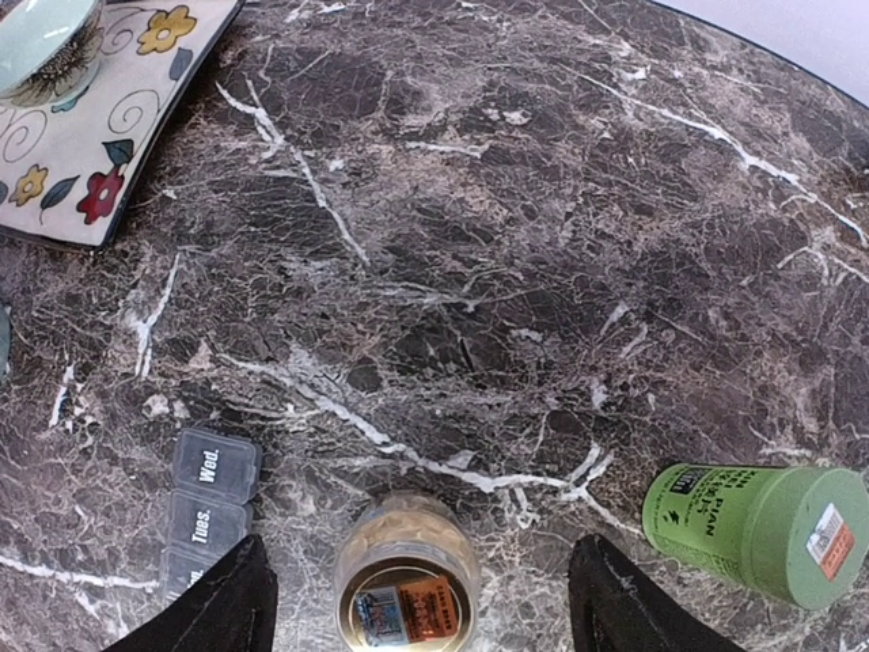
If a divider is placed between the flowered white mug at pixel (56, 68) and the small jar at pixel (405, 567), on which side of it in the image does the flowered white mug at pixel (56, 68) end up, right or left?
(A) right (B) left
(B)

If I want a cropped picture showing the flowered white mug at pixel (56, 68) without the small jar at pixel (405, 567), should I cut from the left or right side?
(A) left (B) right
(B)

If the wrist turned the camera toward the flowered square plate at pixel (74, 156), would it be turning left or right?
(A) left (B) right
(A)

